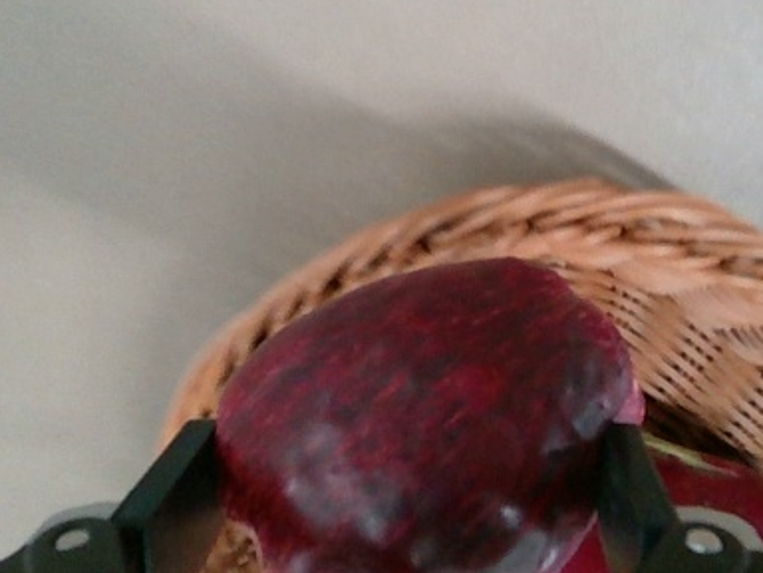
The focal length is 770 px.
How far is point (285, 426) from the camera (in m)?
0.130
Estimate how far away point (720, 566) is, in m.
0.104
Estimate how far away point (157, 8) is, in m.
0.253
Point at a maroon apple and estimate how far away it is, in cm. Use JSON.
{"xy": [410, 432], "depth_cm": 12.4}
